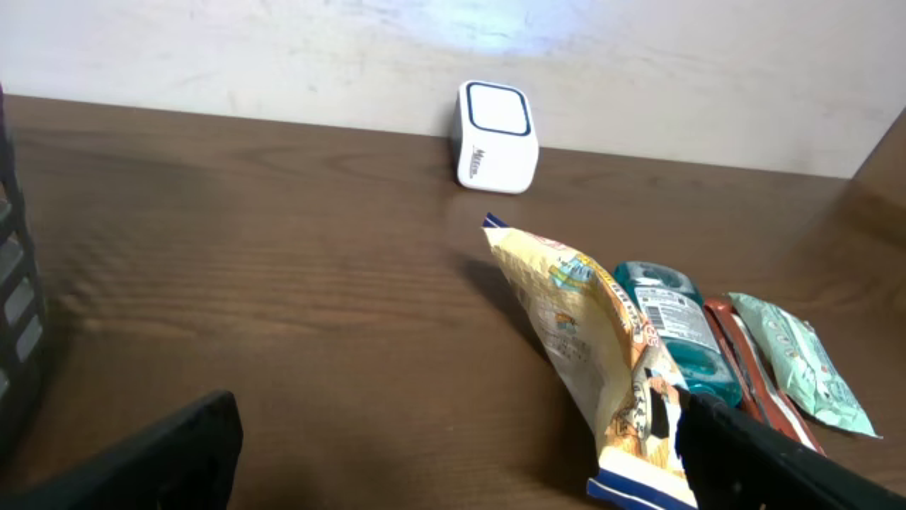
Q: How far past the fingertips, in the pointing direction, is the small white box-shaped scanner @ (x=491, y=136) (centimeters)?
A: About 43 centimeters.
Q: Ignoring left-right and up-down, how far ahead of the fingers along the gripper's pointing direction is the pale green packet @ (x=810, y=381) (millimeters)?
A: About 185 millimeters.
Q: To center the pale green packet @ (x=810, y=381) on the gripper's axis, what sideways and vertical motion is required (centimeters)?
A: Right 26 centimeters and down 15 centimeters.
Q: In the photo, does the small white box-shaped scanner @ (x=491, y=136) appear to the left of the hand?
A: No.
